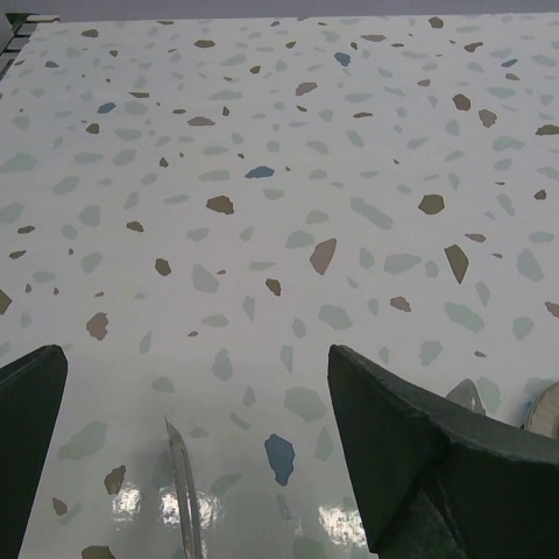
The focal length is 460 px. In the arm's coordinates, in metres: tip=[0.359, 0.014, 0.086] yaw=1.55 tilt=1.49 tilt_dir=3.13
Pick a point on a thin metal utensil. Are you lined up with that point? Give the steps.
Thin metal utensil: pixel (183, 474)
Going straight down, the gripper lands at: (217, 434)
Gap right in the picture ~ -0.016 m
Gap up in the picture ~ -0.017 m
Picture right, in the arm's axes = (cos(yaw), sin(yaw)) = (cos(1.55), sin(1.55)) = (0.021, 1.000)
Picture up, in the arm's axes = (-sin(yaw), cos(yaw)) = (-1.000, 0.021)
Move = gap right * picture right + gap up * picture up = -0.016 * (0.021, 1.000) + (-0.017) * (-1.000, 0.021) = (0.017, -0.016) m
Target = tip + move = (0.359, 0.014) + (0.017, -0.016) = (0.376, -0.002) m
Length of the move = sqrt(0.017**2 + (-0.016)**2) = 0.023 m
Lined up (within 0.02 m)? 0.023 >= 0.02, so no
